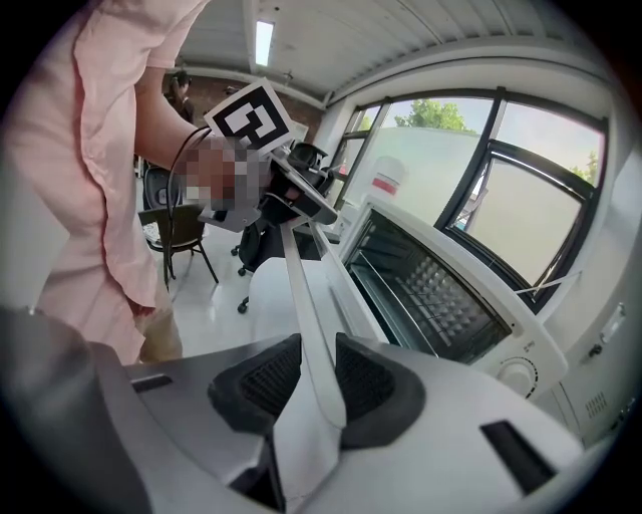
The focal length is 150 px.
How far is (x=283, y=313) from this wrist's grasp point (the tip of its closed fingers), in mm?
228

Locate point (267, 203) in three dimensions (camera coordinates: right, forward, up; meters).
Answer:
(-0.071, 0.191, 0.076)

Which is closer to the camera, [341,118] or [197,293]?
[197,293]

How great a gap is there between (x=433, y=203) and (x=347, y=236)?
1275 mm

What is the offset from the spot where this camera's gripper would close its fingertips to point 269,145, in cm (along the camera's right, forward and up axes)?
(-3.8, 0.5, 15.4)

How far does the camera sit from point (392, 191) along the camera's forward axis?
1.017 m

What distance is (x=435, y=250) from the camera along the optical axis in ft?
0.590

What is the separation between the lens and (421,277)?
1.360 ft

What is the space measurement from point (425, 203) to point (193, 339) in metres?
2.042

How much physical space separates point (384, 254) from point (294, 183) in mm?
348

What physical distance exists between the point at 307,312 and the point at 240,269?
4.225 ft

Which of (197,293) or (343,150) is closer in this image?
(197,293)

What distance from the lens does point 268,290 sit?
34.5 cm

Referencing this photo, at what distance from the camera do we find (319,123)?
2.912 m

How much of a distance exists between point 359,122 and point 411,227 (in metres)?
3.246

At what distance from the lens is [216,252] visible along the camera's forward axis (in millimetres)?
1284

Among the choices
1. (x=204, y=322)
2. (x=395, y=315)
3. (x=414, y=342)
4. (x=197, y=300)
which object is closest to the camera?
(x=414, y=342)

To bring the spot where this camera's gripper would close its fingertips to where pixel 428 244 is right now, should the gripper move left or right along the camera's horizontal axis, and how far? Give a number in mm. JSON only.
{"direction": "right", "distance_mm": 162}

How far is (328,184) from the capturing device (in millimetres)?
1996

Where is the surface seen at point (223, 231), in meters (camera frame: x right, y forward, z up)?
(-1.128, 1.578, 0.329)

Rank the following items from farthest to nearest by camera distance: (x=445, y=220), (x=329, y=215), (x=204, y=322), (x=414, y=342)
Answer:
(x=445, y=220)
(x=204, y=322)
(x=414, y=342)
(x=329, y=215)

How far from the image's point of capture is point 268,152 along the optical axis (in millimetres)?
115

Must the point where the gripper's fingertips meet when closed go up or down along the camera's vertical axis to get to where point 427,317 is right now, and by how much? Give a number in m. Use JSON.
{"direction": "down", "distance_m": 0.108}

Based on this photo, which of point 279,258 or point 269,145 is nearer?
point 269,145

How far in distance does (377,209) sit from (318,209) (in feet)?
0.551

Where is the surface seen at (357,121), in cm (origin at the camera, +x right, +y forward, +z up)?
(70.7, 225.3, 261.1)

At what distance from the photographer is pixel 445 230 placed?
98.0 cm
